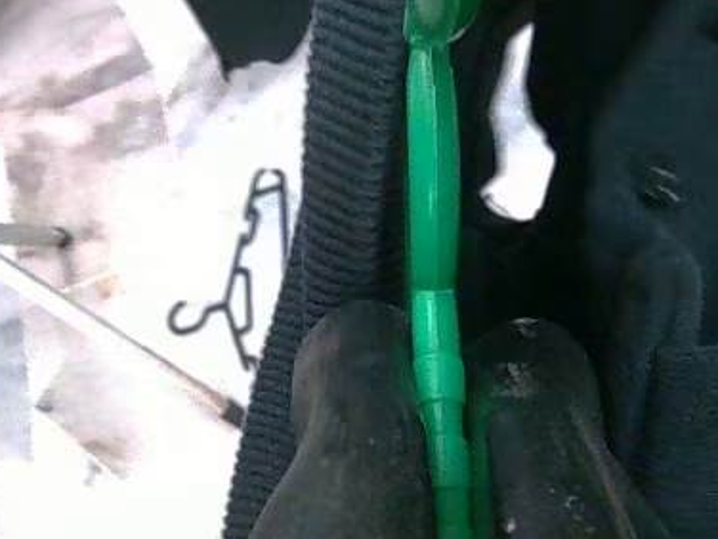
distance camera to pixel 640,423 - 9.4 cm
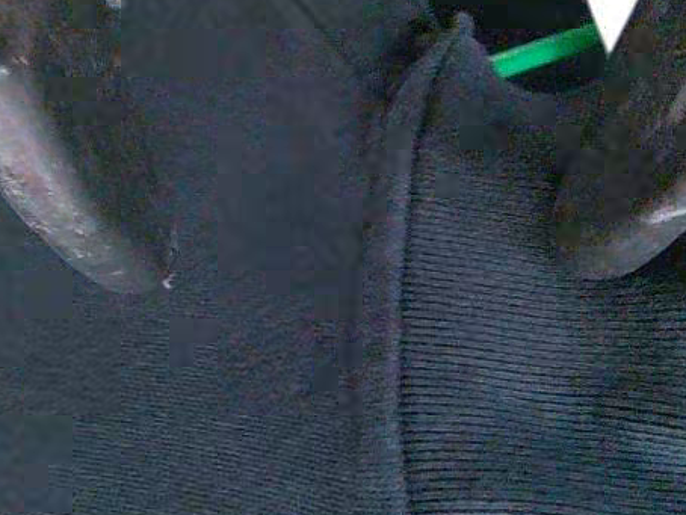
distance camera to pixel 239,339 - 11.4 cm
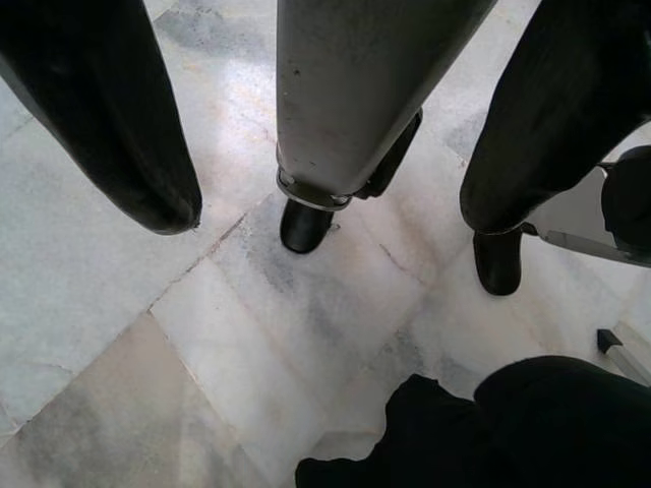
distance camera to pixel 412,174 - 62.8 cm
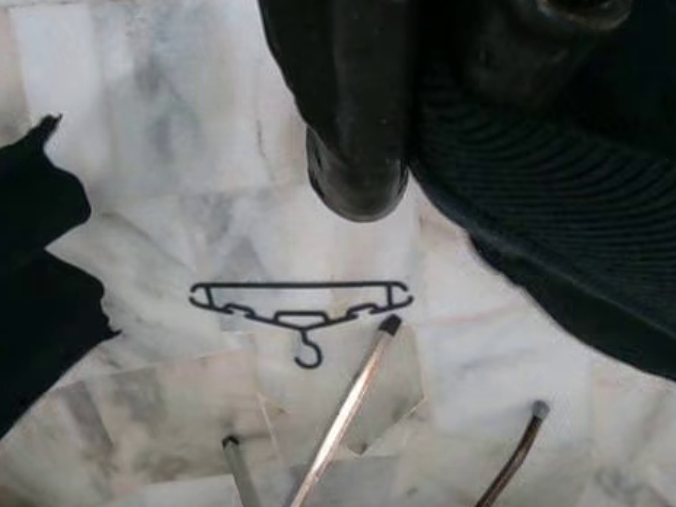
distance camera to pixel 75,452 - 123.7 cm
